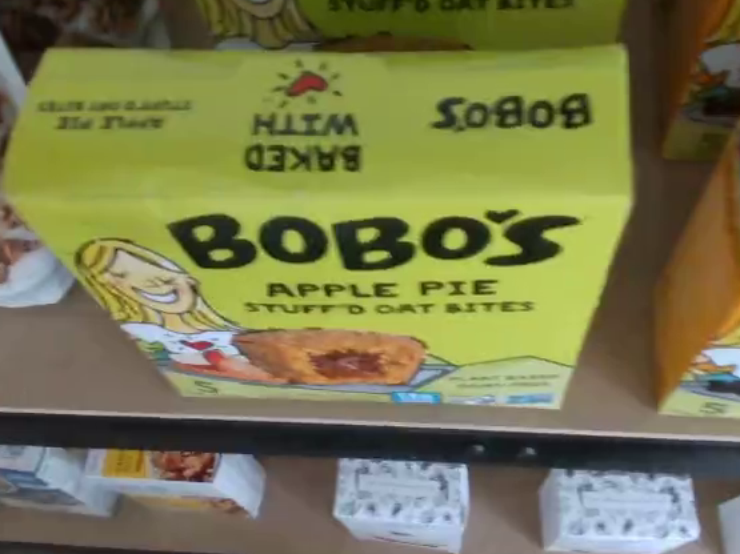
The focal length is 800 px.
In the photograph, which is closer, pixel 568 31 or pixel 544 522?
pixel 568 31

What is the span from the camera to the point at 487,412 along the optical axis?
0.32m

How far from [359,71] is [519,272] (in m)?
0.07

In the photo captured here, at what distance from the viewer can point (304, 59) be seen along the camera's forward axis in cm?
20.8

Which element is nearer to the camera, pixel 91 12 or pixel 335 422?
pixel 335 422

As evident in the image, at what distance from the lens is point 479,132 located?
19.4 centimetres

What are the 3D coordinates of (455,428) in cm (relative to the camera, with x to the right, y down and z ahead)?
(3.4, 6.1, 32.4)

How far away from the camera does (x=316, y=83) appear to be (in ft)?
0.67

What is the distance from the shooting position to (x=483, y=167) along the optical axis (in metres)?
0.19

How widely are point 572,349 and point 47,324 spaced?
0.752 feet

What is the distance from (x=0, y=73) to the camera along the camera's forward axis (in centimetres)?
27.3

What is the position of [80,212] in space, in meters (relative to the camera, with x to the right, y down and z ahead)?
(-0.074, -0.016, 0.205)

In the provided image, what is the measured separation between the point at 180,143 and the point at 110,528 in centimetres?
87.7

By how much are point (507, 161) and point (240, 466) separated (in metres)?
0.73

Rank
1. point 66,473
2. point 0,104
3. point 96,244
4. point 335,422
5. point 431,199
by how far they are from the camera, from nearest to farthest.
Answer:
1. point 431,199
2. point 96,244
3. point 0,104
4. point 335,422
5. point 66,473

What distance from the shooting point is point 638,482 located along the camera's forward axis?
2.453 ft

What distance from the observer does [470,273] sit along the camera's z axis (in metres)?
0.22

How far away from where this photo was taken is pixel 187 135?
202 mm

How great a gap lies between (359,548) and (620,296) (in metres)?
0.68

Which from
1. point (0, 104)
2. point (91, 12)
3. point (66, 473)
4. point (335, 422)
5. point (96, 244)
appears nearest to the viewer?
point (96, 244)

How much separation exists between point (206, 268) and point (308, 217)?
41 mm

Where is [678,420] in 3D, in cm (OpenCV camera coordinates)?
(11.8, 5.5, 31.1)

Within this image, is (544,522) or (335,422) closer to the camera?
(335,422)
